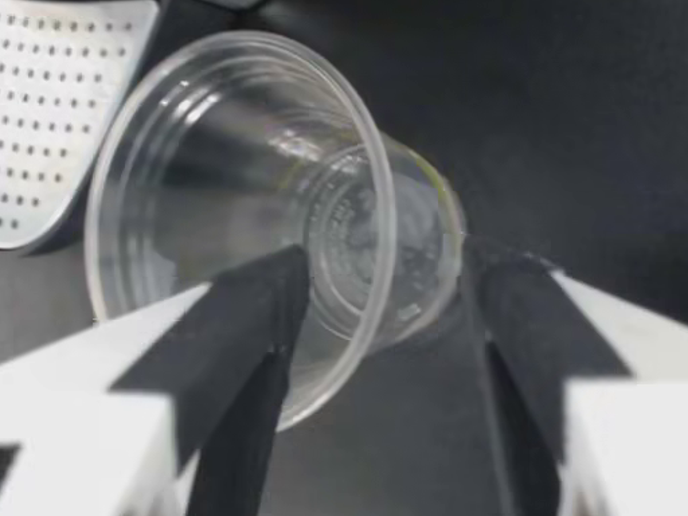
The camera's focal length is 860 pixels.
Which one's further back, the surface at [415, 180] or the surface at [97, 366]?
The surface at [415, 180].
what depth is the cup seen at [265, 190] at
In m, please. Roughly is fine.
0.25 metres.
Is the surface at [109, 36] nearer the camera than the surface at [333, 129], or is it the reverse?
The surface at [333, 129].
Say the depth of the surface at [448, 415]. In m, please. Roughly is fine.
0.23 metres.
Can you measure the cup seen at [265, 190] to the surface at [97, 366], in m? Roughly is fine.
0.17 metres.
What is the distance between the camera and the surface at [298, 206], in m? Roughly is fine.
0.25 metres.
